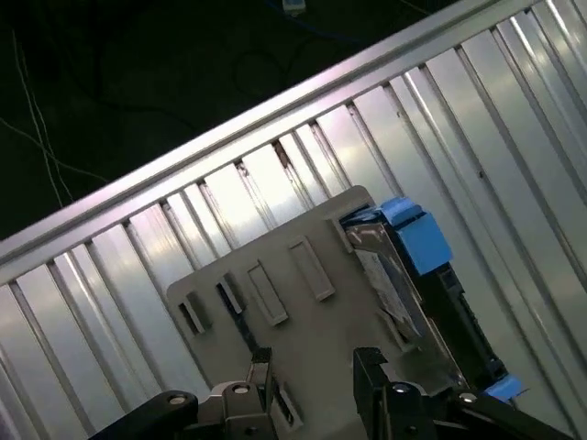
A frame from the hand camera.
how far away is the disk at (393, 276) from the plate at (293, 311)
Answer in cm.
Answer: Approximately 13.8 centimeters.
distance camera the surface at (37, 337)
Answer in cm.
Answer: It's about 33.4 centimeters away.
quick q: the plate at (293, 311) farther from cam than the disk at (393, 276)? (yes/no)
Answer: Yes
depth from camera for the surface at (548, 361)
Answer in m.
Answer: About 0.339 meters from the camera.
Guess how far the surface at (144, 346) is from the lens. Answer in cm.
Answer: Around 33.7 centimeters.
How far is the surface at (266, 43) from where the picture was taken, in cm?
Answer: About 116.0 centimeters from the camera.
